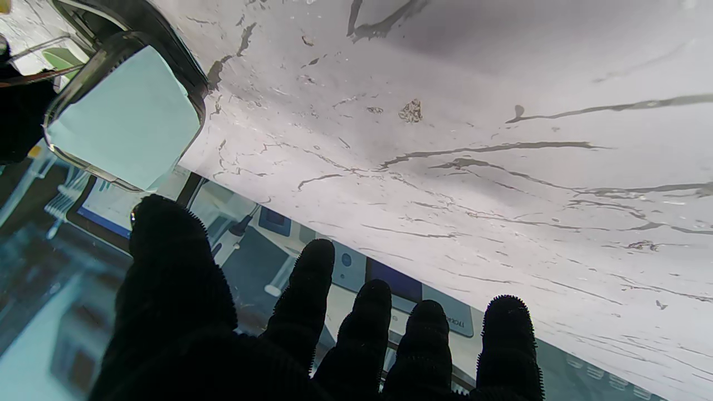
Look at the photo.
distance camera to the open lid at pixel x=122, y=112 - 14.4cm
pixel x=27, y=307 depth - 69.8cm
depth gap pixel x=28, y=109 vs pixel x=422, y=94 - 8.4cm
